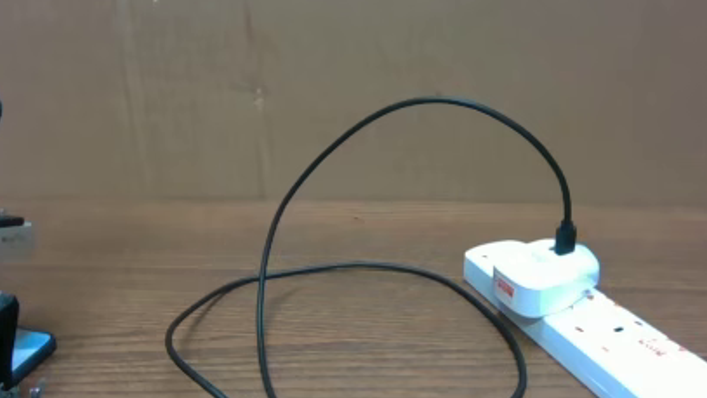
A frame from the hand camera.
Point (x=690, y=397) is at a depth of 31 centimeters.
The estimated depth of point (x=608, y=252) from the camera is 52 centimeters.
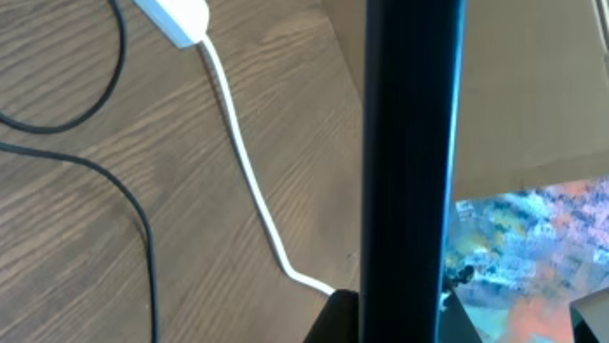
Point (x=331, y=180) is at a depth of 86 centimeters.
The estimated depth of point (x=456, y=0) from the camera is 5 centimeters.
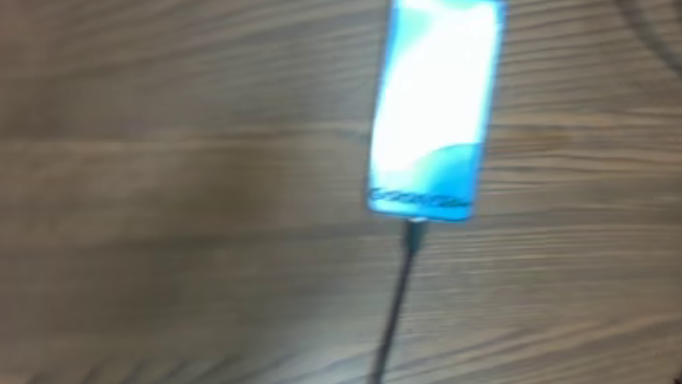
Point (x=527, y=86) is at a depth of 39 centimeters.
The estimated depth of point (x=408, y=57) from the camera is 38 centimeters.
